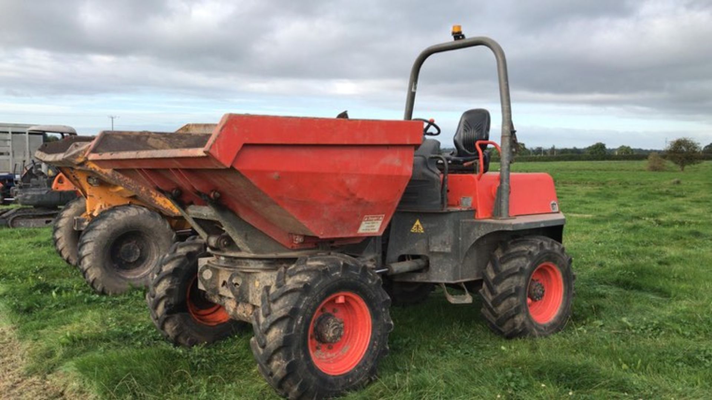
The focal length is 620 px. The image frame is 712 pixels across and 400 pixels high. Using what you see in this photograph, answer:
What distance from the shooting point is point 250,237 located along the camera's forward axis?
14.3 feet

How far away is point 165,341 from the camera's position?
17.0ft

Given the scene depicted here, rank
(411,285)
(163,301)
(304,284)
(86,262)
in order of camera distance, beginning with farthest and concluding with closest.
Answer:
1. (86,262)
2. (411,285)
3. (163,301)
4. (304,284)

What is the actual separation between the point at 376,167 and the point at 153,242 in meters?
4.72

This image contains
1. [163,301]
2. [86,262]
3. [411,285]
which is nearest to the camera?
[163,301]

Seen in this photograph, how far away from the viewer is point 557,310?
18.8ft

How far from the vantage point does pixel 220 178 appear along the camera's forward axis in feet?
12.3

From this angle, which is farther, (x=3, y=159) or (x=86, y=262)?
(x=3, y=159)

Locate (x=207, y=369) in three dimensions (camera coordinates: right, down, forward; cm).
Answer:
(-111, 126, 459)

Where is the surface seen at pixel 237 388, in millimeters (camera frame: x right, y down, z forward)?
(-807, 1292, 4227)

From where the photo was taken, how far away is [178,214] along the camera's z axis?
780 cm

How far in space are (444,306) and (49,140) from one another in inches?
684

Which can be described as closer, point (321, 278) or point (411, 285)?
point (321, 278)

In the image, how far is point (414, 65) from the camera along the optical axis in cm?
639

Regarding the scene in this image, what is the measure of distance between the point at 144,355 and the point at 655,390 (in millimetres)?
3563

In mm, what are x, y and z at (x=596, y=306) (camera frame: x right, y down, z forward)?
(2453, 1086, 6297)

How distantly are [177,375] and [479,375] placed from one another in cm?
214

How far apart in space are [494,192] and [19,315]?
4741 millimetres

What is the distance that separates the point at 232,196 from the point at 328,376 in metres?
1.33

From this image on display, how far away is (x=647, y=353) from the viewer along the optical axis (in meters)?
4.76

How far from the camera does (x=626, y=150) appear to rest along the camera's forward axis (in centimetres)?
6956

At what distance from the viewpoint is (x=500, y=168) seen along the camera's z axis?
539 cm

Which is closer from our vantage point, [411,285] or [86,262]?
[411,285]
